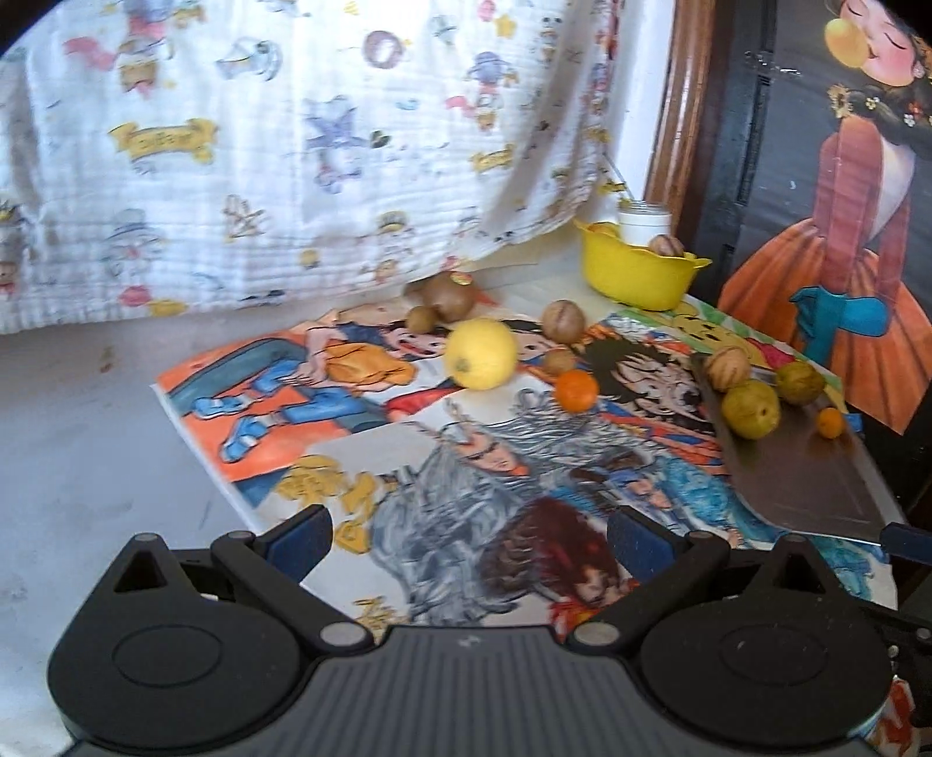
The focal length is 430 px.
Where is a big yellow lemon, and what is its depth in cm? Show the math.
Location: (480, 358)
Edge pixels: (444, 354), (517, 354)
Apparent size = 517 - 444 = 73 px
Actual size ≈ 5.4 cm
Depth = focal length * actual size / apparent size = 430 * 5.4 / 73 = 31.8 cm
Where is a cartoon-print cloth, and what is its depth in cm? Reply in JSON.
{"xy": [192, 154], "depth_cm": 19.0}
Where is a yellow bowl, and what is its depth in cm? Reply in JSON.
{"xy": [645, 279], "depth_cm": 54.4}
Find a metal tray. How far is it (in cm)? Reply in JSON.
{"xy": [804, 482], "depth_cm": 28.2}
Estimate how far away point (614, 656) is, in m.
0.05
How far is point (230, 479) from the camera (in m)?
0.20
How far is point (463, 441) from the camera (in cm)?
27.2
